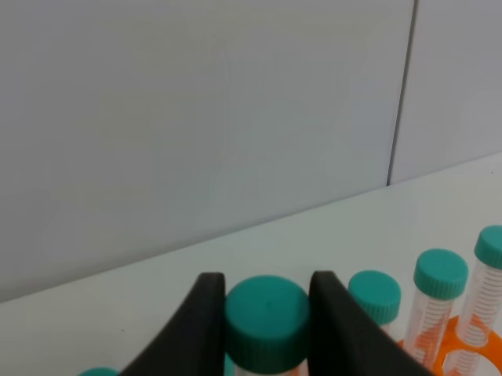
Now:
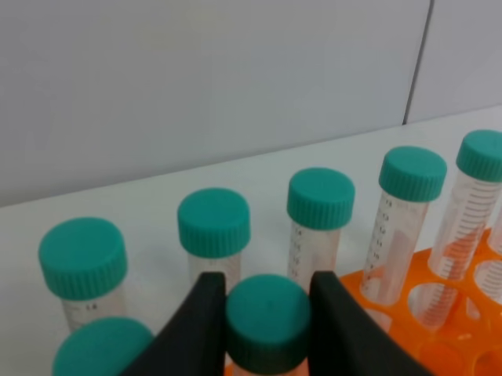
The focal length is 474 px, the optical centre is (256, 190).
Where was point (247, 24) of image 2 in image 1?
[234, 118]
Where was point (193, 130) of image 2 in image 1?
[189, 211]
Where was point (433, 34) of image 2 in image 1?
[407, 106]
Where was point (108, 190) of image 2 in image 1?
[113, 275]
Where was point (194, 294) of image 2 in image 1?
on the gripper
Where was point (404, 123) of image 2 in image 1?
[388, 184]
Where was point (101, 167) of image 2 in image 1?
[105, 252]
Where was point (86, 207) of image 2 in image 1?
[93, 295]
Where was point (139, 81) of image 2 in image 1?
[137, 175]
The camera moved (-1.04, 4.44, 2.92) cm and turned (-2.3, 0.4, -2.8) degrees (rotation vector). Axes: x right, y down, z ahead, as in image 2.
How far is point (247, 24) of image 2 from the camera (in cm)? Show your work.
Same point in image 1: (234, 118)
Lens distortion: small
With the camera's turn undone = (234, 118) rotated by (2.3, -0.4, 2.8) degrees = (235, 97)
Disparity in y = 97 − 24 = 73 px
Pixels from centre = 97 − 190 = -93 px
Depth = (focal length × move down − pixels from centre × move ahead) ÷ disparity = (474 × 4.44 − (-93) × 2.92) ÷ 73 = (2104.56 − (-271.56)) ÷ 73 = 2376.12 ÷ 73 = 32.5 cm
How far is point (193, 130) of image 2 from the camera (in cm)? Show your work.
Same point in image 1: (189, 211)
Lens distortion: small
With the camera's turn undone = (189, 211) rotated by (2.3, -0.4, 2.8) degrees = (185, 189)
Disparity in y = 189 − 130 = 59 px
Pixels from centre = 189 − 190 = -1 px
Depth = (focal length × move down − pixels from centre × move ahead) ÷ disparity = (474 × 4.44 − (-1) × 2.92) ÷ 59 = (2104.56 − (-2.92)) ÷ 59 = 2107.48 ÷ 59 = 35.7 cm
